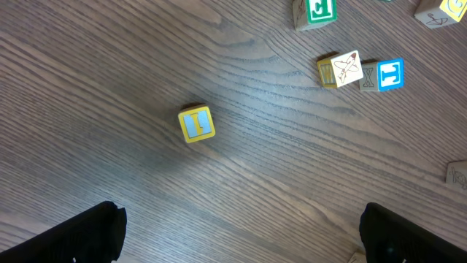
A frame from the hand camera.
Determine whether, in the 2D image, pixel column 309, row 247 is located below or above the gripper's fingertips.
below
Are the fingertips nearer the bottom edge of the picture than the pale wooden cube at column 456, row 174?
yes
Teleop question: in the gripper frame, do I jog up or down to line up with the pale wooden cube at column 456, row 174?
down
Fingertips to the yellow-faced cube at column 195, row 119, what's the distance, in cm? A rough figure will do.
14 centimetres
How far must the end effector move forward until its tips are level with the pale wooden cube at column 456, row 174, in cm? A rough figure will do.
18 centimetres
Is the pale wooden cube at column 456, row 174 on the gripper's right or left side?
right
